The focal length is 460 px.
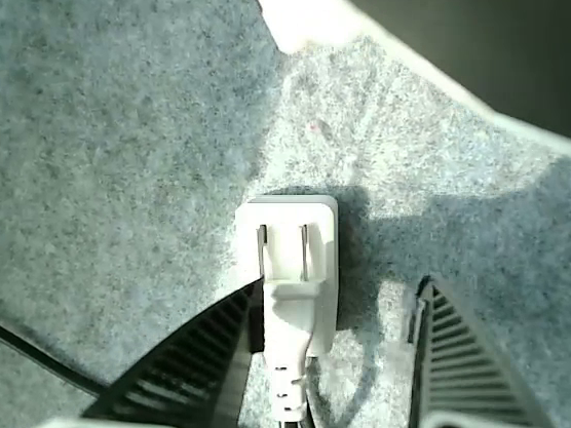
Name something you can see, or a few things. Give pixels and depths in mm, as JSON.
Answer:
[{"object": "grey carpet", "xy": [92, 131], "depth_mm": 159}, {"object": "white socket block", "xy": [289, 217], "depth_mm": 144}, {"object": "white two-prong plug", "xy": [295, 306], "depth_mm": 132}]

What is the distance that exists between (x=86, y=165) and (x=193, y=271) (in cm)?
5.2

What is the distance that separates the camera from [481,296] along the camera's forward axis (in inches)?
5.73

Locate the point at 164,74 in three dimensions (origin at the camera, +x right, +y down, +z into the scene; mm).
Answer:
(-38, -44, 149)

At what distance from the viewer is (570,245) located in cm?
13.7

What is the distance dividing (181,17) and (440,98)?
0.268 feet

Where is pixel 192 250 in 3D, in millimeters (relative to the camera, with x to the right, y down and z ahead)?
(-32, 13, 162)

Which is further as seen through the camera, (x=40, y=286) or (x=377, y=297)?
(x=40, y=286)

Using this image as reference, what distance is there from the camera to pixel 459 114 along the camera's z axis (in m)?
0.135

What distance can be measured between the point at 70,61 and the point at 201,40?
4.6 centimetres

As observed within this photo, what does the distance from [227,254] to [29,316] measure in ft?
0.283

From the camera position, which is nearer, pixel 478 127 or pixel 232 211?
pixel 478 127

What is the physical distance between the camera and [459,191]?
0.140 meters

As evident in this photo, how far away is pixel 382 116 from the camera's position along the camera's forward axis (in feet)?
0.457

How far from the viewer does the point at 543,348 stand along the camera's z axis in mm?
145

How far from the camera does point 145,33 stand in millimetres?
148

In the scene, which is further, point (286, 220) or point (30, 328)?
point (30, 328)

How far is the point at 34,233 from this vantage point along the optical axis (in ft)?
0.566
